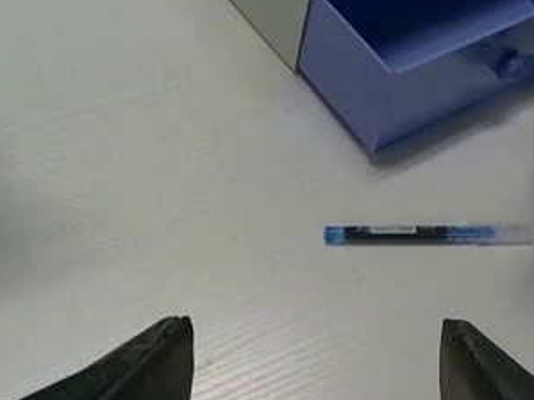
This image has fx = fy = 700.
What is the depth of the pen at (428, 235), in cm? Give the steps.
True size ≈ 14.2 cm
Endpoints: (325, 235), (533, 235)
Apparent size = 533 - 325 = 208 px
Depth = focal length * true size / apparent size = 700 * 14.2 / 208 = 47.8 cm
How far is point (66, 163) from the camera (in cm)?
42.9
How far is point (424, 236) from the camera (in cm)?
44.9
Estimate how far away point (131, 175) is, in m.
0.433
